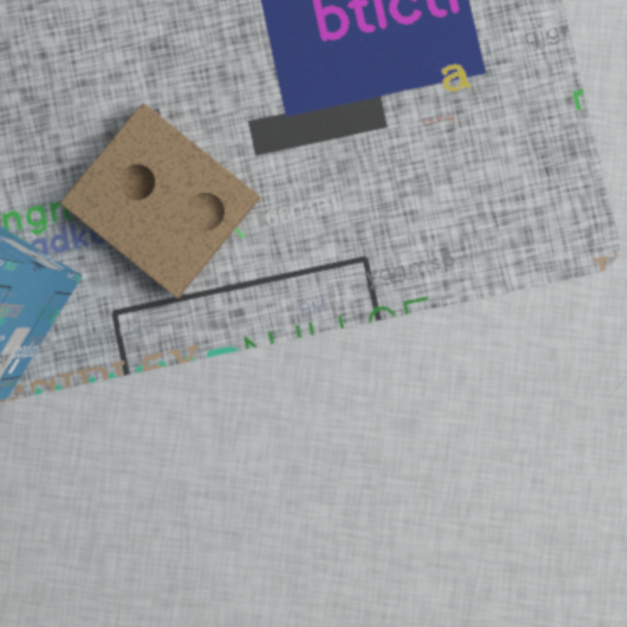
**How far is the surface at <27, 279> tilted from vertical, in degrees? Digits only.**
0

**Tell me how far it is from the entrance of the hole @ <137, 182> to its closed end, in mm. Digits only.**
8

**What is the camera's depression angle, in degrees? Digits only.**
89

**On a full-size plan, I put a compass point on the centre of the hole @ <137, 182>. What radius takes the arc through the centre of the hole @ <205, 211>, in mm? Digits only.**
33

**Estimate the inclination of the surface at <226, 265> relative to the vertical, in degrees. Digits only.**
90

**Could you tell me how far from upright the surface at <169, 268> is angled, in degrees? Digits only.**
90

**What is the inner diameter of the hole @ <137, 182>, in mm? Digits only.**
16

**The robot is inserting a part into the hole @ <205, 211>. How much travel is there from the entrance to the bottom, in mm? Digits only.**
4

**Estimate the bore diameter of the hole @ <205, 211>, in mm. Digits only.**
17

